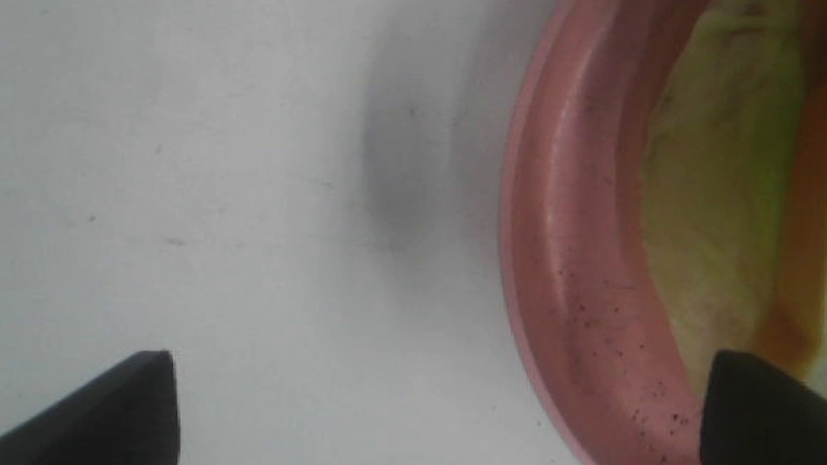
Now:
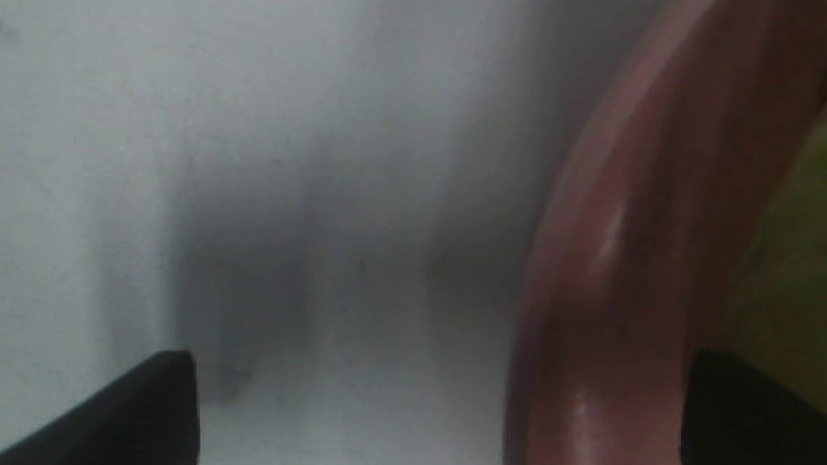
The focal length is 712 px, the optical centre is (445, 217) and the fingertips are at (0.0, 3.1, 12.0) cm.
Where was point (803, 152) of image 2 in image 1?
[695, 29]
